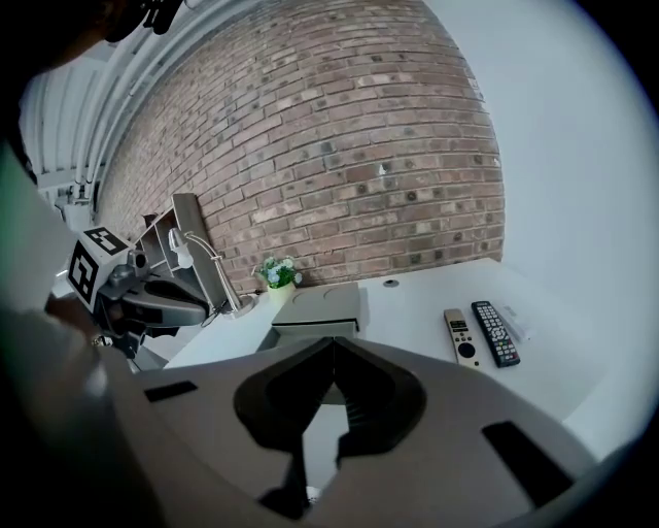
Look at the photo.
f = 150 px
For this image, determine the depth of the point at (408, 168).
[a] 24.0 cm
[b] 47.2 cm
b
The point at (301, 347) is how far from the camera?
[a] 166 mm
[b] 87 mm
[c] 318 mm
b
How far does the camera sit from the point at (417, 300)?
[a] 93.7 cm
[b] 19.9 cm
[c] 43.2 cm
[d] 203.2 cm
c
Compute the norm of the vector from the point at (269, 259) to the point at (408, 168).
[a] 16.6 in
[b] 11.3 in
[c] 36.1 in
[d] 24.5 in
d
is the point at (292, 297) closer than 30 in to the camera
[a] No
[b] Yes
b
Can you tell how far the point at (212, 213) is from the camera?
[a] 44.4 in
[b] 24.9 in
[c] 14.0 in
b
